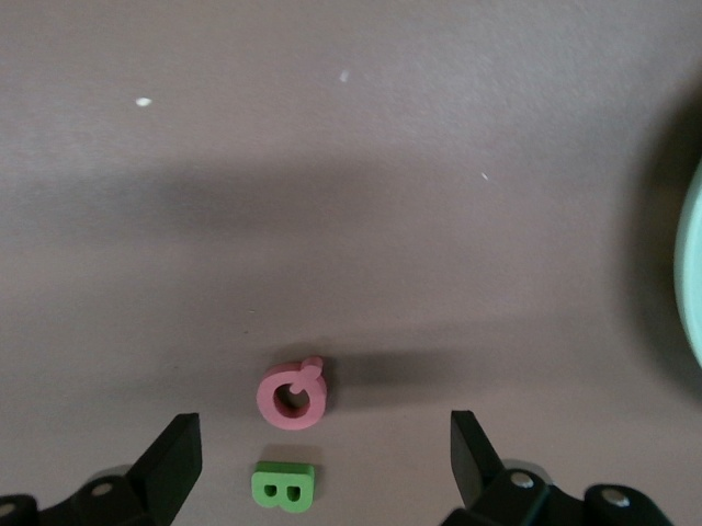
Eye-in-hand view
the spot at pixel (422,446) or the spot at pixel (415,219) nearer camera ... The spot at pixel (415,219)
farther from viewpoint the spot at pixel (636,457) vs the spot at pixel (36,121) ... The spot at pixel (636,457)
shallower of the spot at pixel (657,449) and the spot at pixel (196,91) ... The spot at pixel (196,91)
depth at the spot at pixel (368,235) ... 7 inches
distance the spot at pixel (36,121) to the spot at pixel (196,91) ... 3 inches
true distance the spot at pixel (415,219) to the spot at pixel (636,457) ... 6 inches
